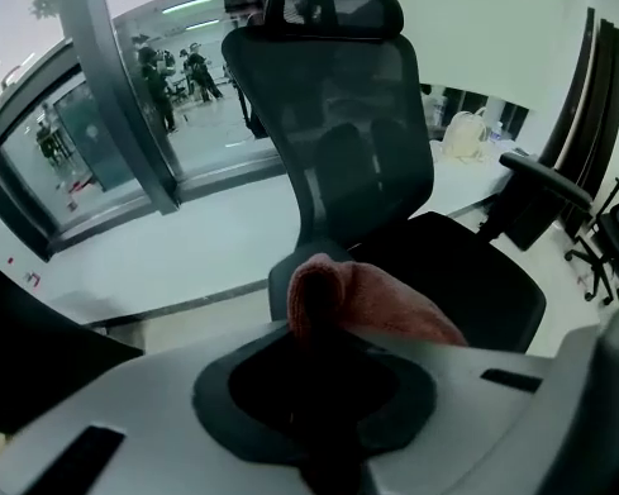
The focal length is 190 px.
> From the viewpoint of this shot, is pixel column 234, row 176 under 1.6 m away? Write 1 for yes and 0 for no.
1
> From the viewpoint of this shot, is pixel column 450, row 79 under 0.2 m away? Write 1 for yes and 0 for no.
0
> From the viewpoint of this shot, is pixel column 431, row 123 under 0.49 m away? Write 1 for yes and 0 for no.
0
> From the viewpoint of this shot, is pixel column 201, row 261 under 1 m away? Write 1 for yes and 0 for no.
1
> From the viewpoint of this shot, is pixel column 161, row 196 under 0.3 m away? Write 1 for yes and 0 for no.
0
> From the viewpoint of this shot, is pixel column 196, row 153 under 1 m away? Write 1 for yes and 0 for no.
1
